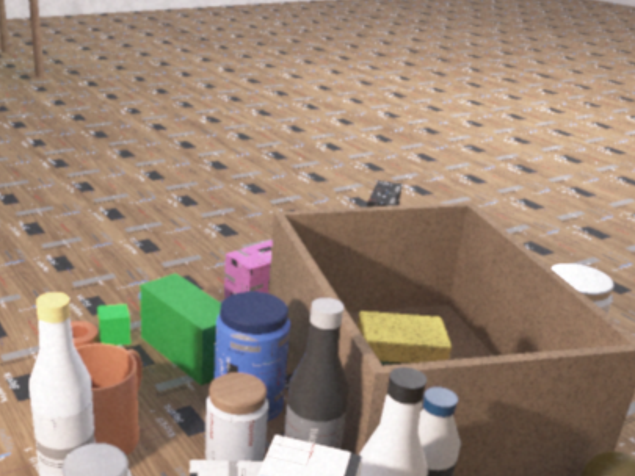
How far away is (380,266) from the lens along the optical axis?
118.0cm

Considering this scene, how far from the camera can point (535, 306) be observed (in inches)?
40.24

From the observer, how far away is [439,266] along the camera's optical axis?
121.1 centimetres

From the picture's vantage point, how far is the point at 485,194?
170.9 cm

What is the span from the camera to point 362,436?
0.798m

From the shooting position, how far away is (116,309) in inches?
41.90

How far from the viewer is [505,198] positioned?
170.0 centimetres

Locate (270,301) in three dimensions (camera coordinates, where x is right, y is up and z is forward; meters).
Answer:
(-0.056, -0.075, 0.922)

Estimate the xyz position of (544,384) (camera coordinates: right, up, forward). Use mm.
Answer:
(232, -152, 828)

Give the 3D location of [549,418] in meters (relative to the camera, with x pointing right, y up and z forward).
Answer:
(0.244, -0.193, 0.853)

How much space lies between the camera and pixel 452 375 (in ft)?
2.581

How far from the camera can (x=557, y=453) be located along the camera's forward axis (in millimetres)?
880
